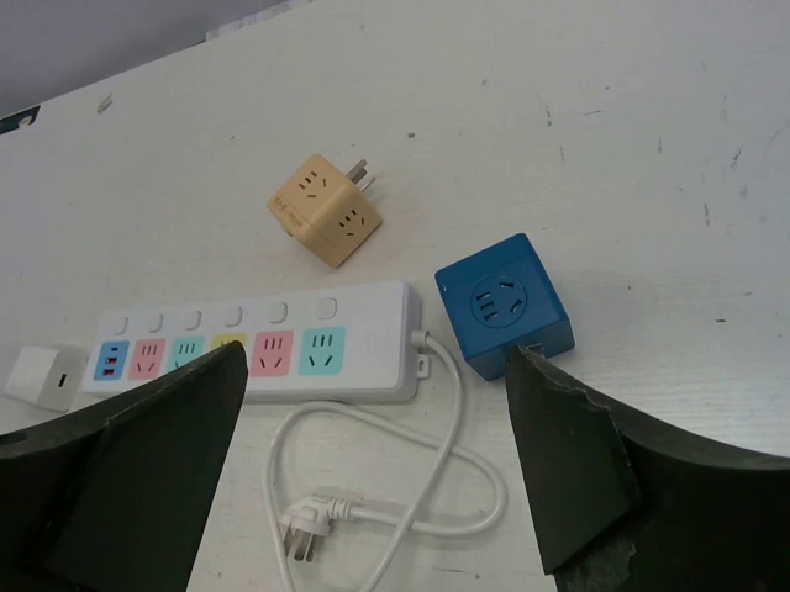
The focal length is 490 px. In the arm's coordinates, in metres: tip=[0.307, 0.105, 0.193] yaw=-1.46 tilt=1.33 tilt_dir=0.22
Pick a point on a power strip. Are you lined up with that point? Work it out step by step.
Power strip: pixel (336, 344)
Going straight down, the gripper lands at: (499, 439)
Gap right in the picture ≈ -0.100 m
Gap up in the picture ≈ 0.065 m
Picture right, in the arm's axes = (cos(yaw), sin(yaw)) = (cos(-1.46), sin(-1.46)) = (0.111, -0.994)
Picture up, in the arm's axes = (-sin(yaw), cos(yaw)) = (0.994, 0.111)
Move = gap right × picture right + gap up × picture up = -0.100 × (0.111, -0.994) + 0.065 × (0.994, 0.111) = (0.054, 0.107) m
Target = tip + move = (0.307, 0.105) + (0.054, 0.107) = (0.361, 0.212) m
Length of the move = √(0.054² + 0.107²) = 0.120 m
Lined up (within 0.02 m)? 0.120 ≥ 0.02, so no
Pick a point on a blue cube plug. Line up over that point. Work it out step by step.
Blue cube plug: pixel (503, 305)
Going straight down, the gripper lands at: (499, 439)
Gap right in the picture ≈ 0.020 m
Gap up in the picture ≈ 0.062 m
Picture right, in the arm's axes = (cos(yaw), sin(yaw)) = (cos(-1.46), sin(-1.46)) = (0.111, -0.994)
Picture up, in the arm's axes = (-sin(yaw), cos(yaw)) = (0.994, 0.111)
Move = gap right × picture right + gap up × picture up = 0.020 × (0.111, -0.994) + 0.062 × (0.994, 0.111) = (0.064, -0.013) m
Target = tip + move = (0.307, 0.105) + (0.064, -0.013) = (0.371, 0.092) m
Length of the move = √(0.064² + (-0.013)²) = 0.065 m
Lined up before the move (within 0.02 m)? 0.065 ≥ 0.02, so no
